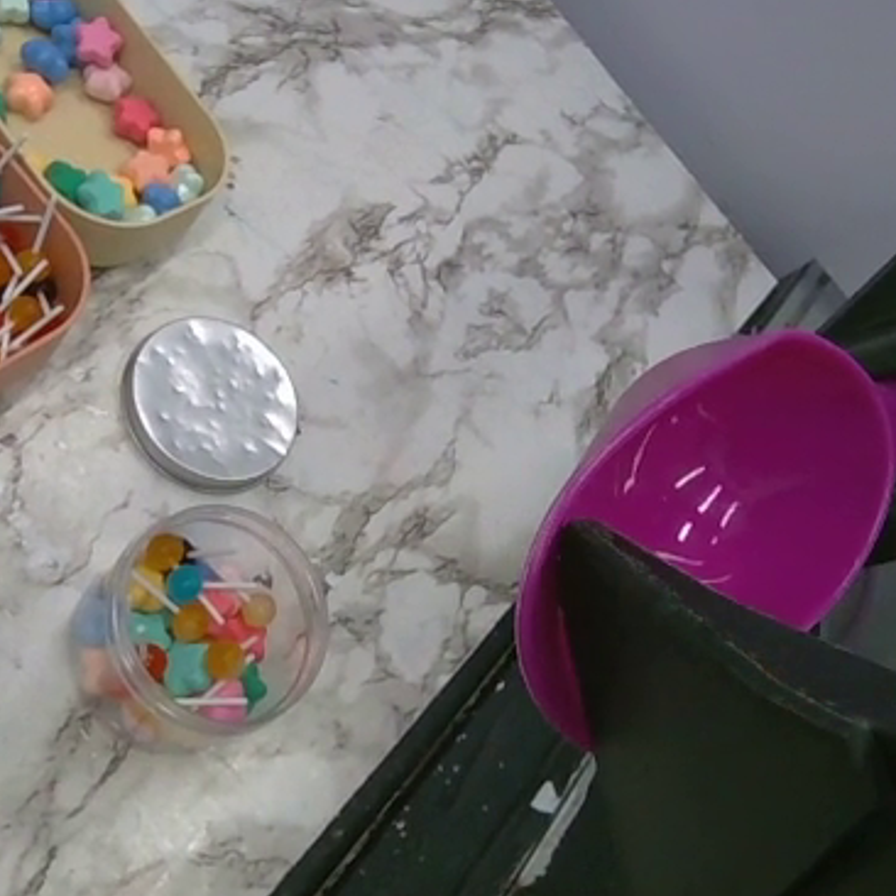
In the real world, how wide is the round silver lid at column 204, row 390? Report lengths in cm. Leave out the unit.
8.2
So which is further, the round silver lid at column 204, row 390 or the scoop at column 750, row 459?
round silver lid
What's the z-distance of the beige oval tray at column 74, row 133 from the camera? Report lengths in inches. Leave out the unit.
18.3
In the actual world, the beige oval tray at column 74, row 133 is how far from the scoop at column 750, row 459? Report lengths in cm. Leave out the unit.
36.8
